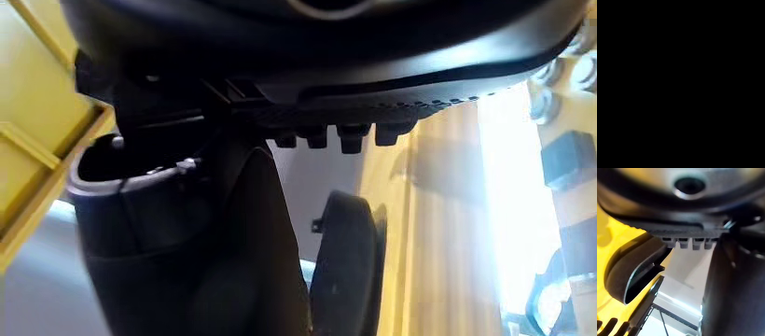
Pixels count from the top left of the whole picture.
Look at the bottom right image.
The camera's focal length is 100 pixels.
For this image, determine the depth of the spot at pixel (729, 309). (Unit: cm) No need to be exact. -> approximately 5 cm
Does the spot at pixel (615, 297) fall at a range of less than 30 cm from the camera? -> yes
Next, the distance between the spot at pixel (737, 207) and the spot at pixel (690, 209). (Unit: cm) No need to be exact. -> approximately 2 cm
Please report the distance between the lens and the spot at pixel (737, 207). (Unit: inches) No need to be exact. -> approximately 2 in
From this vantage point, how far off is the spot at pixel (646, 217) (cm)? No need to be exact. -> approximately 6 cm
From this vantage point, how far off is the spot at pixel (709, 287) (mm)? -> approximately 62 mm
